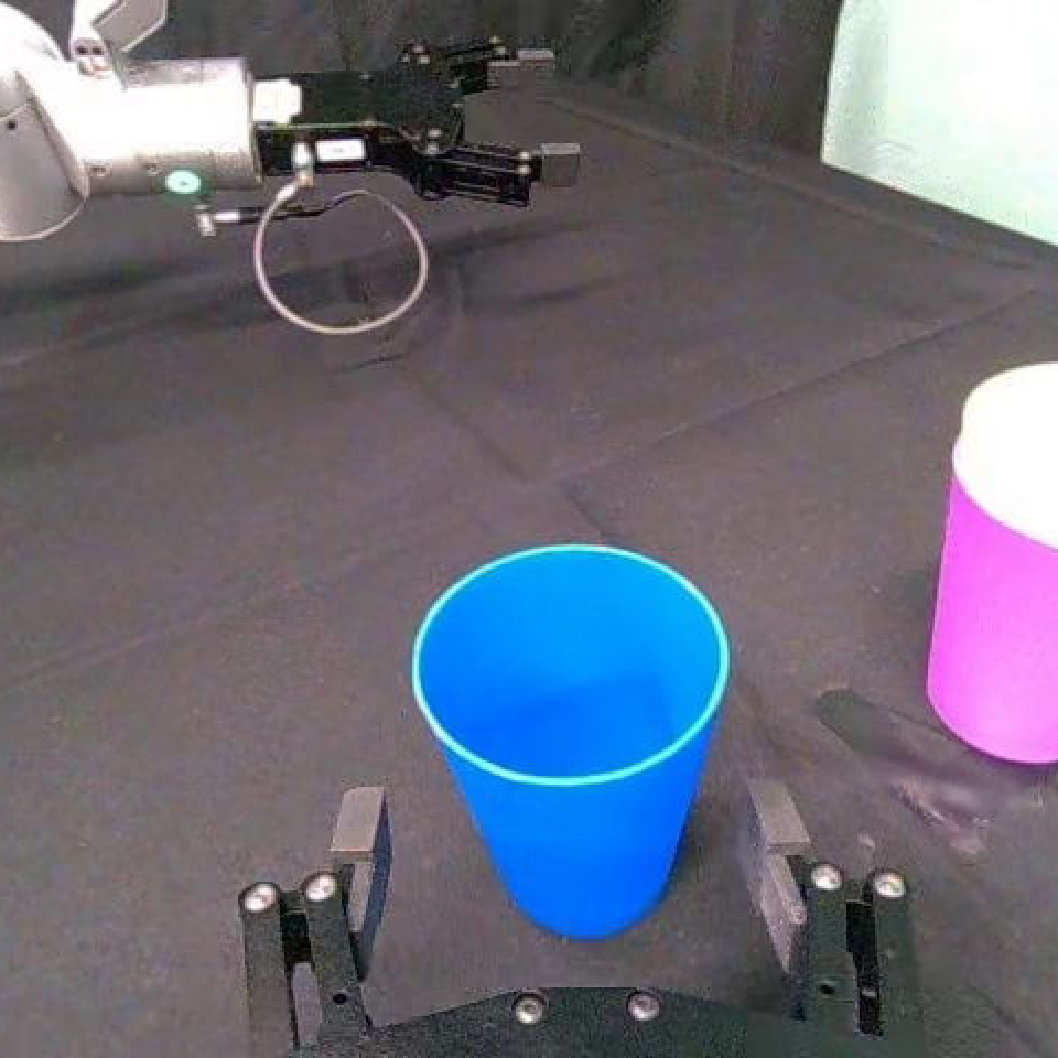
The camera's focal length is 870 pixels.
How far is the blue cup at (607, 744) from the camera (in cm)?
20.1
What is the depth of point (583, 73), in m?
0.866
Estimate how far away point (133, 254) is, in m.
0.587
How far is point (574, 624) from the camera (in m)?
0.210
